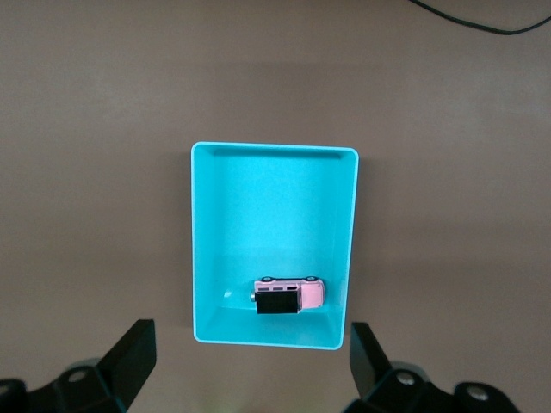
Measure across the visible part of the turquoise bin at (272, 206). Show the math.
Real span ≈ 23.7 cm
Opposite edges: (193, 242), (351, 249)
Span in pixels = √((351 − 193)² + (249 − 242)²) = 158 px
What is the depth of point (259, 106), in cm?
55.1
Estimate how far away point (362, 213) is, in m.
0.573
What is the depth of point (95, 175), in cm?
58.3
